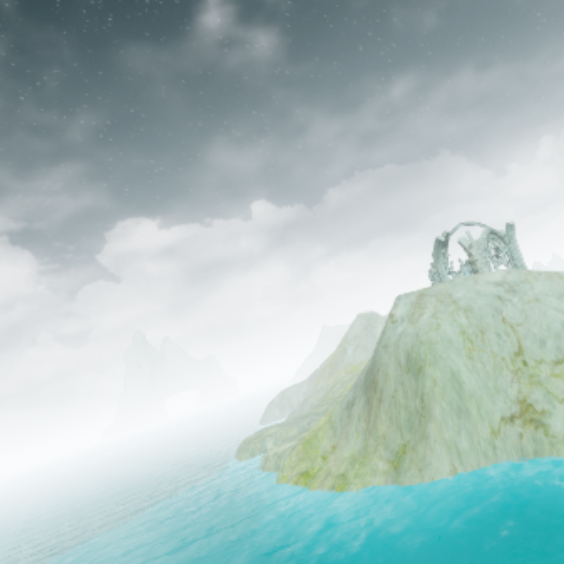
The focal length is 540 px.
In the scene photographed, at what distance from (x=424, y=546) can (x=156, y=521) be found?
34564mm

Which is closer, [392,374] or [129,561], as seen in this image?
[392,374]

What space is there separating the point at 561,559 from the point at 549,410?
21.5ft

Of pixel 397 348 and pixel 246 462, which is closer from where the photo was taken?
pixel 397 348

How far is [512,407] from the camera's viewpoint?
2324 centimetres

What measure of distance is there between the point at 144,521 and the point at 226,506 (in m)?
12.3

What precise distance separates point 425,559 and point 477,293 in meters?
13.0

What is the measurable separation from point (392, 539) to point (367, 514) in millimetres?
2303

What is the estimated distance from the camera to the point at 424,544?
2192 centimetres

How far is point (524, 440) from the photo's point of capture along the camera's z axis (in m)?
22.2

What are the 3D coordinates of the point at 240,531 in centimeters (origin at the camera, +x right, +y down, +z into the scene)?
(-271, 1691, 3536)

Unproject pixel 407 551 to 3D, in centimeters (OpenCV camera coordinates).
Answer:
(538, 1151, 2188)

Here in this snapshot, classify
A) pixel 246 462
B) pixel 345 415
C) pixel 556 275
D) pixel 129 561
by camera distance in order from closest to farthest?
pixel 556 275
pixel 345 415
pixel 129 561
pixel 246 462

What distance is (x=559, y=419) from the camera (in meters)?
21.8

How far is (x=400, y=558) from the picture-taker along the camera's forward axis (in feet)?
71.1

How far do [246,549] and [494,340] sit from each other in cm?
1845

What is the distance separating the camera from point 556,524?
19781mm

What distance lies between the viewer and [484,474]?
2290 cm

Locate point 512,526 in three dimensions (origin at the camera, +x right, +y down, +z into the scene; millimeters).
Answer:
(9568, 10145, 21079)

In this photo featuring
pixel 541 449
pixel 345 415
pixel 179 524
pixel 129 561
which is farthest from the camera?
pixel 179 524

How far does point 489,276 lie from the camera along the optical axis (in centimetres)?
2812

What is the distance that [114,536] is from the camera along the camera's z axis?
161ft
